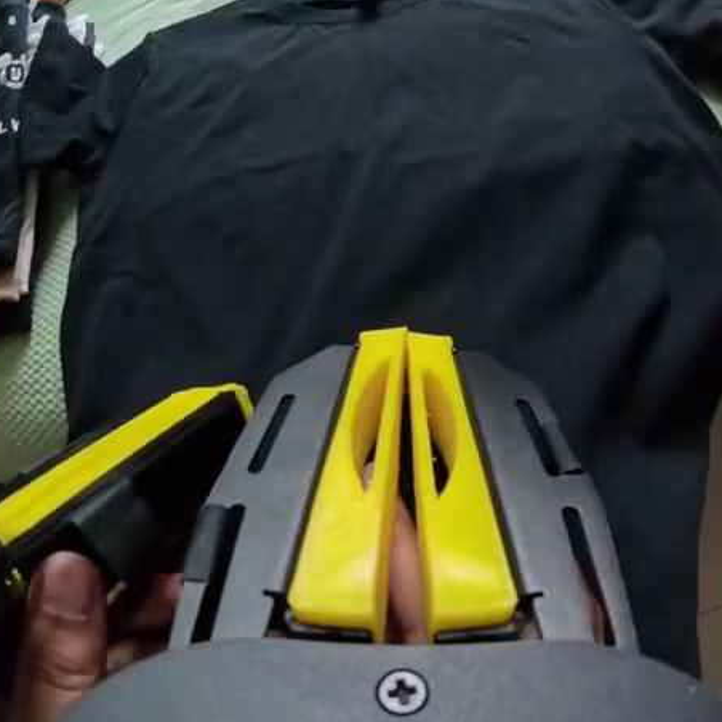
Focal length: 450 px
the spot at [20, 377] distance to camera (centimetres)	32.5
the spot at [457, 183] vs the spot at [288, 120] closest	spot at [457, 183]
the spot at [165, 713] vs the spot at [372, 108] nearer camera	spot at [165, 713]
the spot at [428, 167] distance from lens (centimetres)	28.2
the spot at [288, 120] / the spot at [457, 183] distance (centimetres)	16.1
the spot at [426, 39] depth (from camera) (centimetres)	34.8
